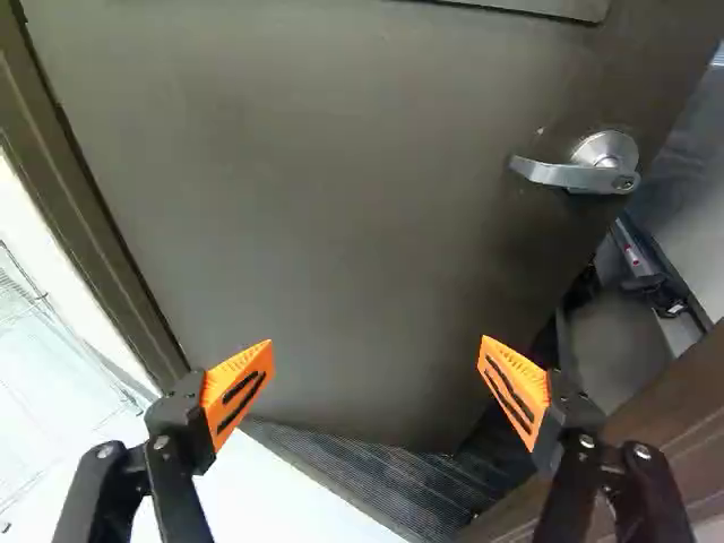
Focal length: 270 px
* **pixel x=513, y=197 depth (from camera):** 39 cm
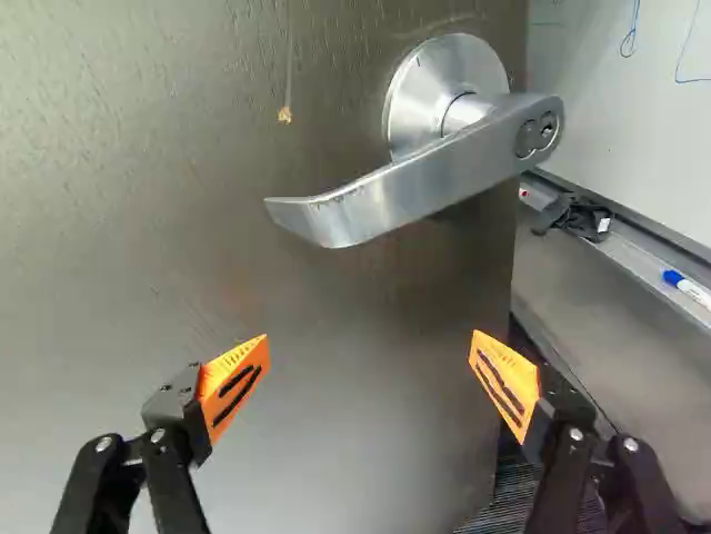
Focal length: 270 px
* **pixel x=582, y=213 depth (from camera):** 53 cm
